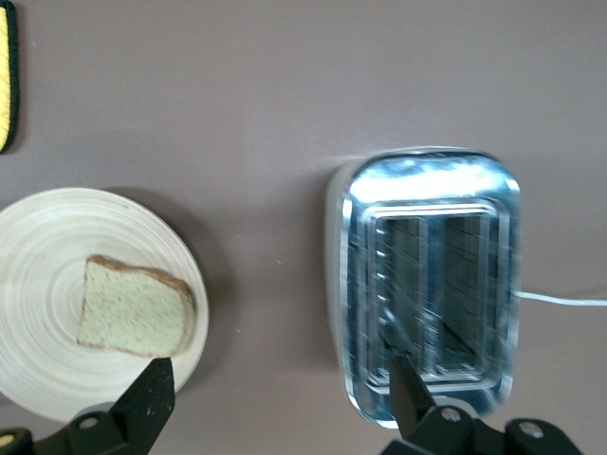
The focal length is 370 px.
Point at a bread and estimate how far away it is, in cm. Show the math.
Position in the image: (134, 318)
Opposite edges: (84, 299), (195, 320)
Size in the image = √((195 - 84)² + (320 - 299)²) = 113 px
Real size ≈ 14.5 cm
Depth = focal length × real size / size in the image = 370 × 14.5 / 113 = 47.5 cm
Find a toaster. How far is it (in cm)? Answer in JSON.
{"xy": [427, 275], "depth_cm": 31.0}
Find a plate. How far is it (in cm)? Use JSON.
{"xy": [38, 314], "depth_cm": 47.9}
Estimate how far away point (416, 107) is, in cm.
46.8
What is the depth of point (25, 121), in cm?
45.8
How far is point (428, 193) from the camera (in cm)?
29.7
